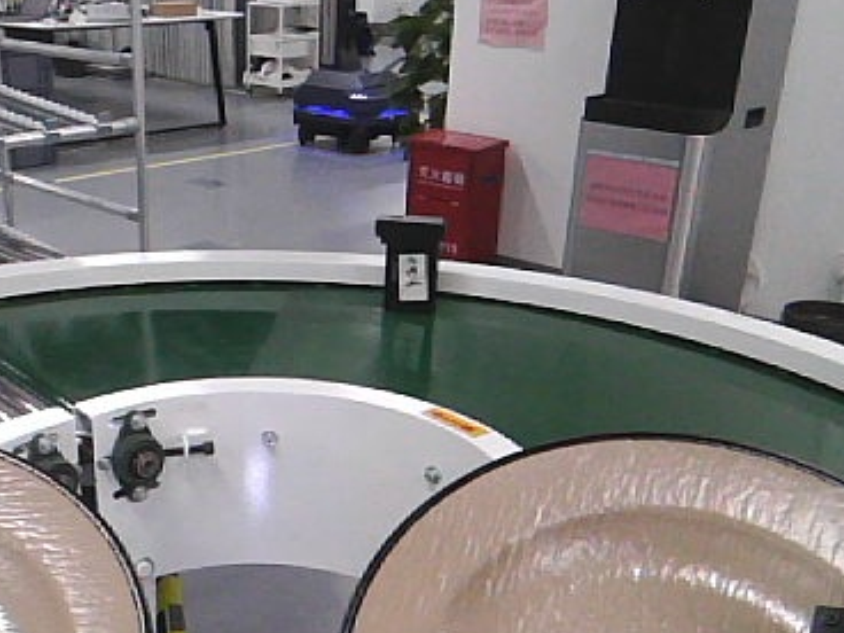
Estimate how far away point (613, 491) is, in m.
0.443
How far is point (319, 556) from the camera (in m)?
1.349
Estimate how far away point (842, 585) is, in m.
0.406
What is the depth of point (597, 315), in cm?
160.2
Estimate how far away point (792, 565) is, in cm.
41.7
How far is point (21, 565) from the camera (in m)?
0.463
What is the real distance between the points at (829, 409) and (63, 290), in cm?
106.1
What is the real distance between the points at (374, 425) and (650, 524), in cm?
81.6
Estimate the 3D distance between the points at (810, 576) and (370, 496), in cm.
87.7
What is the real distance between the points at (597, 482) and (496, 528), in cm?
4.5
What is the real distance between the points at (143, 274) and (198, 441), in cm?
54.5
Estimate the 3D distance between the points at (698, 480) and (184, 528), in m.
0.940
